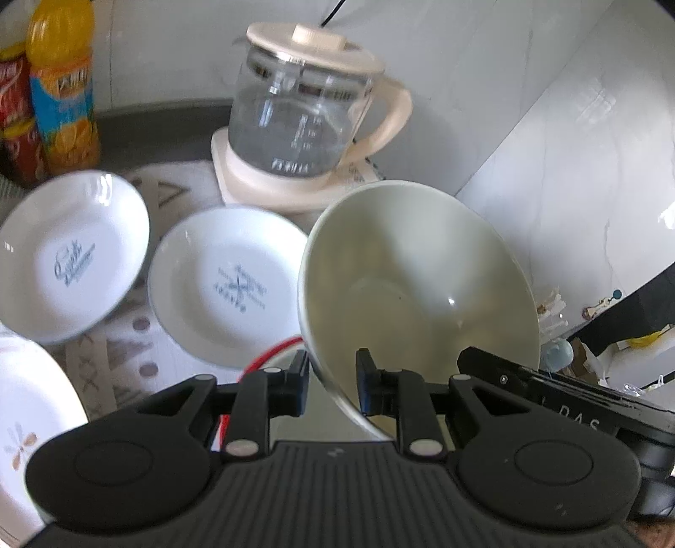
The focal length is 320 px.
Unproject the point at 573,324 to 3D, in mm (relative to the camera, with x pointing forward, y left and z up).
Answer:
(719, -695, -126)

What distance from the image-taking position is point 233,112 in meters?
0.310

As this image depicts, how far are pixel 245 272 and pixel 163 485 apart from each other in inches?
11.37

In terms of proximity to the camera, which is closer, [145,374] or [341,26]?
[145,374]

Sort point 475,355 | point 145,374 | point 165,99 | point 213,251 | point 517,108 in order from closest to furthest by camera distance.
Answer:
point 475,355 < point 145,374 < point 213,251 < point 165,99 < point 517,108

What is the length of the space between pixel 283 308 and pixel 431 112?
1.845ft

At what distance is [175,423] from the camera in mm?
63

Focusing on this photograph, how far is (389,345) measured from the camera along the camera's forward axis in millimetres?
193

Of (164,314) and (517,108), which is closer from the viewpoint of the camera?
(164,314)

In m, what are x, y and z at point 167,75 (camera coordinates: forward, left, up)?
(0.318, 0.232, 0.285)

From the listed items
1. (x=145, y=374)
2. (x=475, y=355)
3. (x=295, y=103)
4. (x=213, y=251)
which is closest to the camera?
(x=475, y=355)

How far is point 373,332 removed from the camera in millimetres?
192

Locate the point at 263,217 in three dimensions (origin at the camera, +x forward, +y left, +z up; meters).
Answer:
(0.331, 0.078, 0.070)

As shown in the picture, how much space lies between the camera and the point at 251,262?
12.96 inches

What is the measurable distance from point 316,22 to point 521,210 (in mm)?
775

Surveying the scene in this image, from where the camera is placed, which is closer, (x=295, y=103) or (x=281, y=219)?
(x=295, y=103)

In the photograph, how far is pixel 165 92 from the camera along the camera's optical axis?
0.341 meters

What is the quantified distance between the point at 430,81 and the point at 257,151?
1.412 ft

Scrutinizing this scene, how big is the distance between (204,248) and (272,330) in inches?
4.43

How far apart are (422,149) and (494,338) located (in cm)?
65.6

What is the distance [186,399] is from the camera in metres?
0.081

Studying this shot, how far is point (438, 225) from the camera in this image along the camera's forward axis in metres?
0.197

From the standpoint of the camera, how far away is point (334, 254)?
6.89 inches
